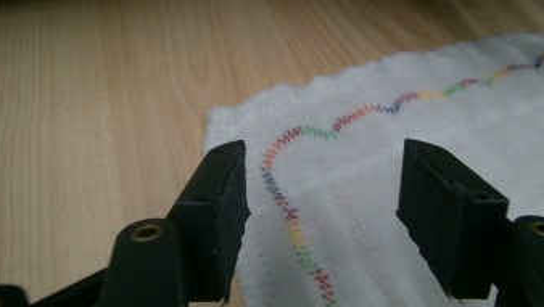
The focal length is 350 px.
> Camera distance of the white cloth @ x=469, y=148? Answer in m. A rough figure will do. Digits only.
0.16
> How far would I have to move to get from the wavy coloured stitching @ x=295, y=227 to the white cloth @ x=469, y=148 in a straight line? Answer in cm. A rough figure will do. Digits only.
9
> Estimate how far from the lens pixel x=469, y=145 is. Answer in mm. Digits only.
161
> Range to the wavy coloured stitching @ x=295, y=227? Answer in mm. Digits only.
140
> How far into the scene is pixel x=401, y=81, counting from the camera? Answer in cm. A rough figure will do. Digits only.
18
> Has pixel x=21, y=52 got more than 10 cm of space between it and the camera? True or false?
True
